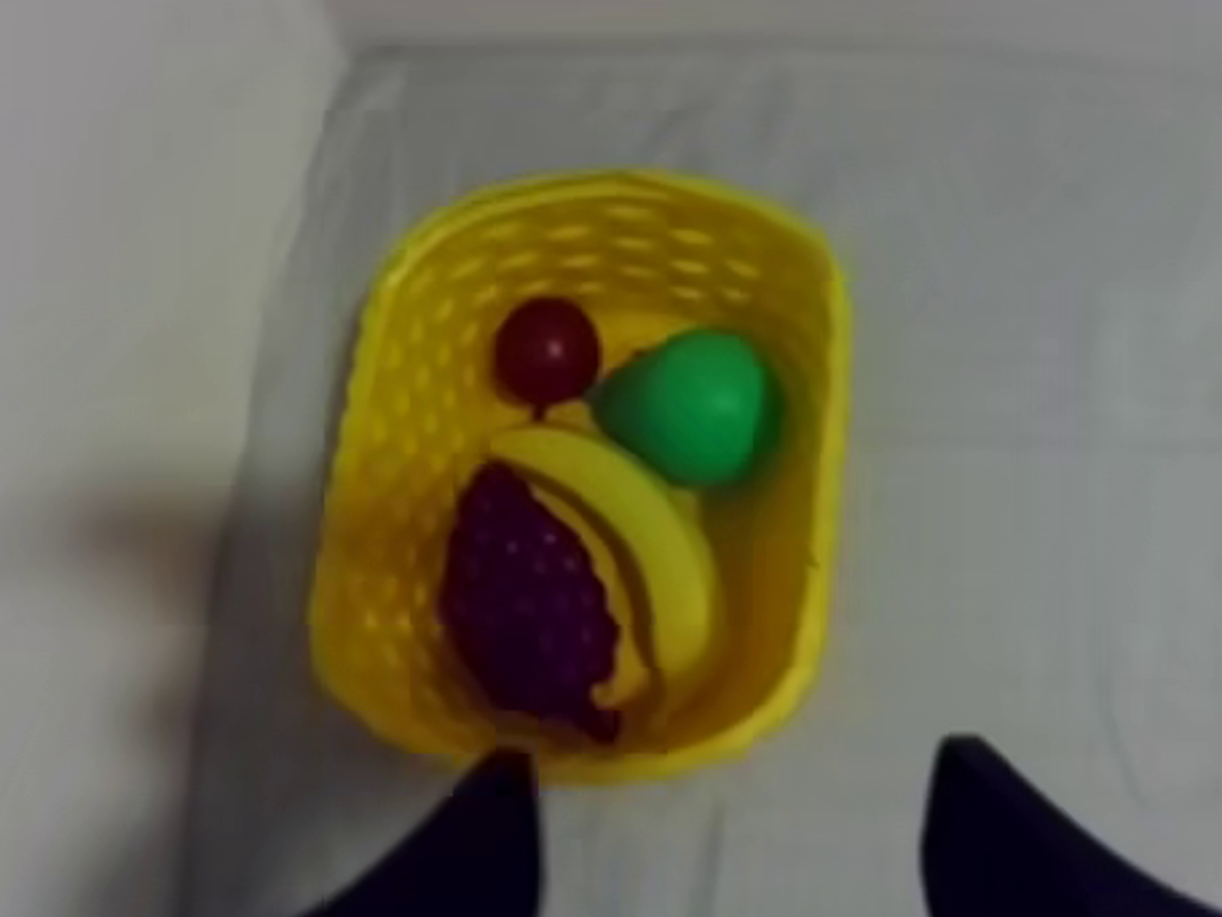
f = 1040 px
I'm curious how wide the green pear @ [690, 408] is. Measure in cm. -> 6.6cm
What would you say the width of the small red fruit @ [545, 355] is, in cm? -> 4.9cm
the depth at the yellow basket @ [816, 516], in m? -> 0.377m
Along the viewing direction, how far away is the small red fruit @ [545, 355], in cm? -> 43.9cm
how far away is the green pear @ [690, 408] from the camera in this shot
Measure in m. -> 0.413m
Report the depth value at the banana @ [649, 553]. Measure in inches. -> 16.2in
